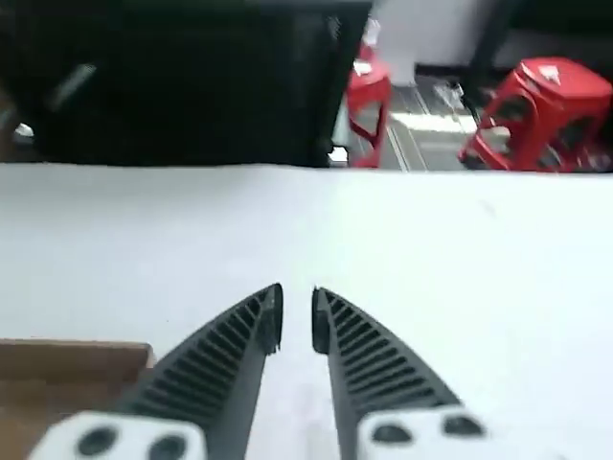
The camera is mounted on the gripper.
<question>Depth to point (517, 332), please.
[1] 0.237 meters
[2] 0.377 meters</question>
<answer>2</answer>
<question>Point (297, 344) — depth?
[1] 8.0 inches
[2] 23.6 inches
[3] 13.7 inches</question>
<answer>3</answer>
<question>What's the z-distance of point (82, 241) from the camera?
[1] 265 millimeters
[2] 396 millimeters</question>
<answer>2</answer>
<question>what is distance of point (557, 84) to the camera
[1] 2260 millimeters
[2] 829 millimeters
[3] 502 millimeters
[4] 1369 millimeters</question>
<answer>4</answer>
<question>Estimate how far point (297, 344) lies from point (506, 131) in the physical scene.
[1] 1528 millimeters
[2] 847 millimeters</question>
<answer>1</answer>
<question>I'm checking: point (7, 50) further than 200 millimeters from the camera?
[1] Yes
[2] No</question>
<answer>1</answer>
